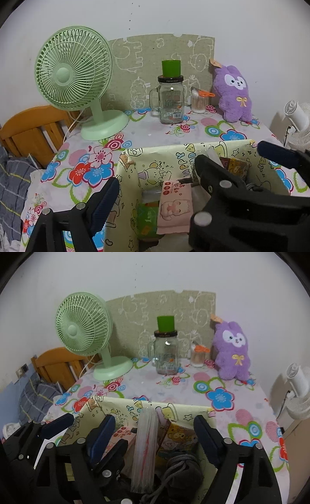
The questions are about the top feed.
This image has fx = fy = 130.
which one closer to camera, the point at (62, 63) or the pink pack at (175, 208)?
The pink pack at (175, 208)
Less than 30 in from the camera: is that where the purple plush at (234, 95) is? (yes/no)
Yes
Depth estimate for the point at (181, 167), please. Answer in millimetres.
174 mm
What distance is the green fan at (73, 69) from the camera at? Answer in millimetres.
226 mm
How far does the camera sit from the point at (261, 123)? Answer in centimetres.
37.5 cm
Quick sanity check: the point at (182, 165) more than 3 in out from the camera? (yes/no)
Yes
